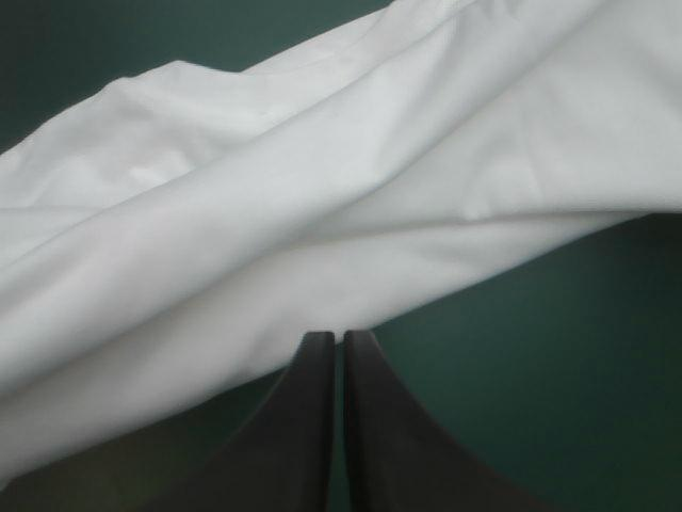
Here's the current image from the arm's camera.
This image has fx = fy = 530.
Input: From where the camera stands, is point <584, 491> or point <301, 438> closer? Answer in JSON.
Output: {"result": "point <301, 438>"}
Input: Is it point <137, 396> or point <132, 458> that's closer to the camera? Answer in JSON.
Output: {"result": "point <137, 396>"}
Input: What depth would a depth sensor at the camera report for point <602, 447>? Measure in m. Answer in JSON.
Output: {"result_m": 0.262}
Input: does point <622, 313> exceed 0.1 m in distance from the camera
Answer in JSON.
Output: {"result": true}
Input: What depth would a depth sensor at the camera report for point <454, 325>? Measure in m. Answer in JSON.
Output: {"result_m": 0.265}
